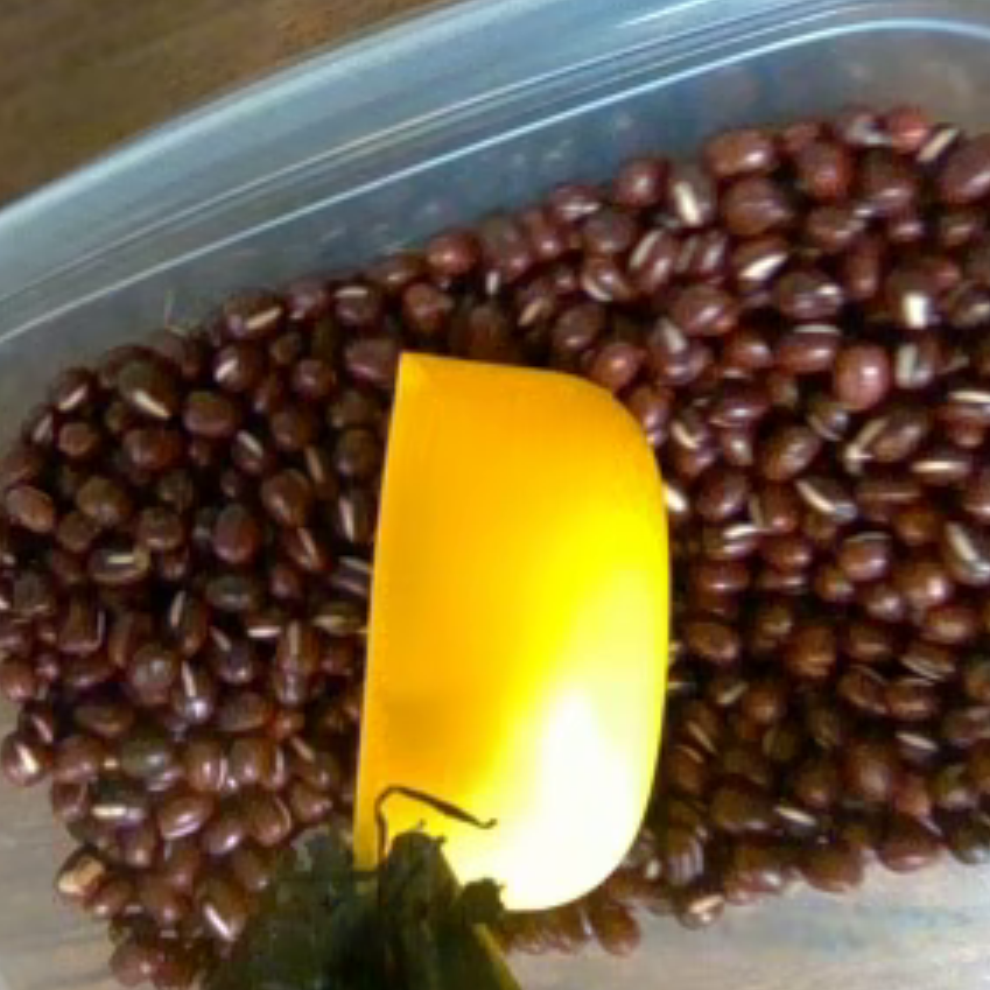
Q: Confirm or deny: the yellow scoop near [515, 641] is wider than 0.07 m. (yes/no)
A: no
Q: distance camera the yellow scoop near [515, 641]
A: around 10.7 cm
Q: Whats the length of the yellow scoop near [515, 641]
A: around 5.2 cm
